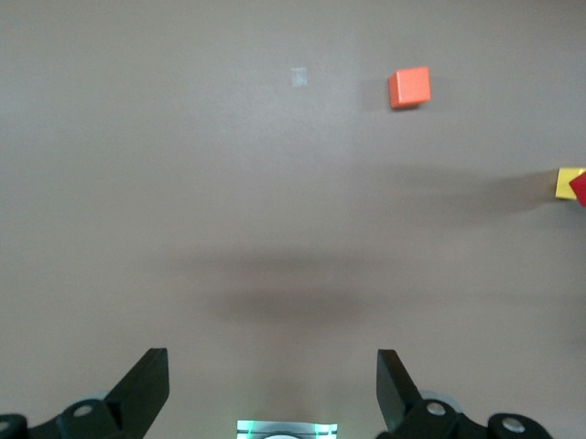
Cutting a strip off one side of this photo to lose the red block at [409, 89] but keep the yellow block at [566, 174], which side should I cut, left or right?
left
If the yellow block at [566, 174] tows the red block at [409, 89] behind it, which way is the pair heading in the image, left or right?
right
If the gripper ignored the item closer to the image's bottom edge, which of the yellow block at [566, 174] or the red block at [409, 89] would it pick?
the red block
